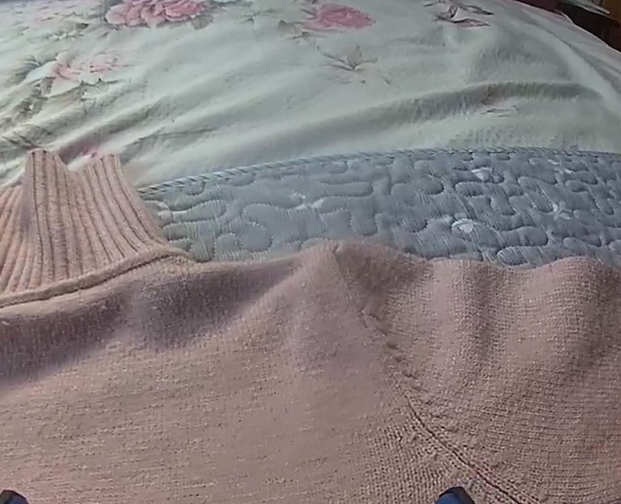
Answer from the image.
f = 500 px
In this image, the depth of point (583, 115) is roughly 48.0 centimetres.
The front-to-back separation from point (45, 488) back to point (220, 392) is 4.6 centimetres.
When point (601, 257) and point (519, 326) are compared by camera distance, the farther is point (601, 257).
